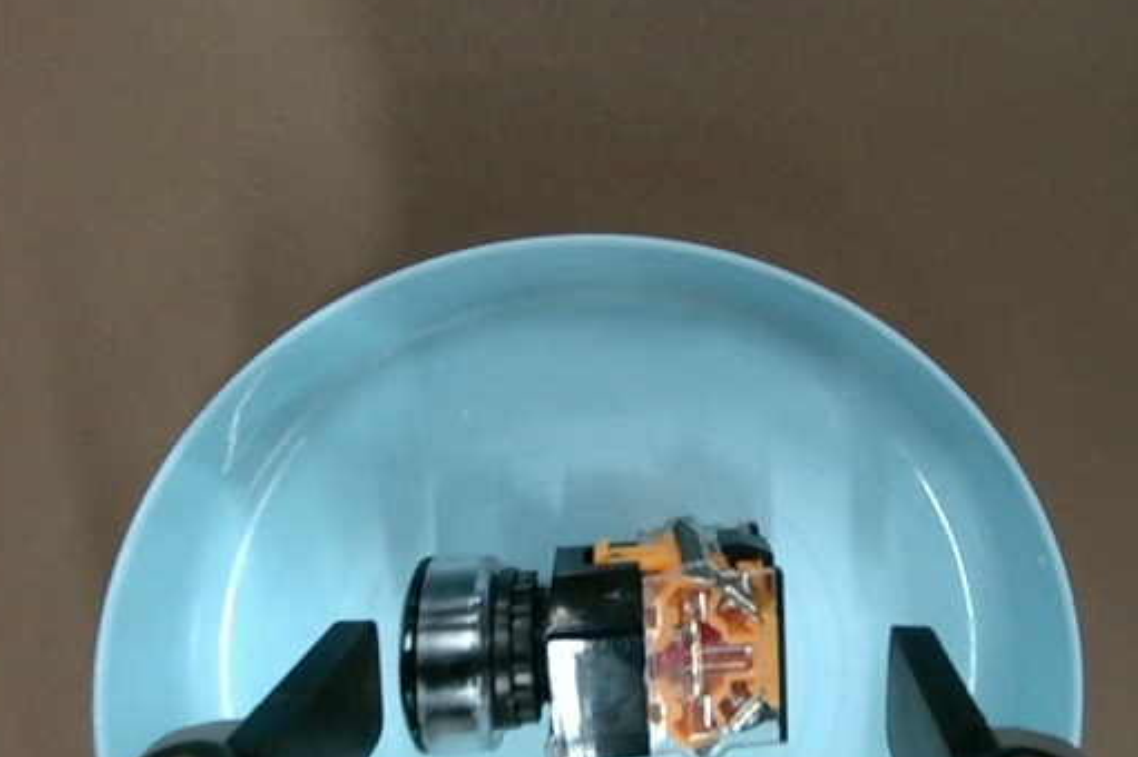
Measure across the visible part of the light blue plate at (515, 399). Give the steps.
Actual size ~ 17.1 cm
Opposite edges: (121, 554), (1056, 554)
Size in pixels = 1056 - 121 = 935 px
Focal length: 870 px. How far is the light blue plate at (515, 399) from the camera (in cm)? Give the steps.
Depth = focal length * actual size / size in pixels = 870 * 17.1 / 935 = 15.9 cm
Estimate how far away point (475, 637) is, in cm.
14.9
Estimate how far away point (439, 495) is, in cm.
17.2
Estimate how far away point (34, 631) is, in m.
0.17
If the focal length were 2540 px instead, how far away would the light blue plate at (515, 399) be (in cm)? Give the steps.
Depth = focal length * actual size / size in pixels = 2540 * 17.1 / 935 = 46.5 cm
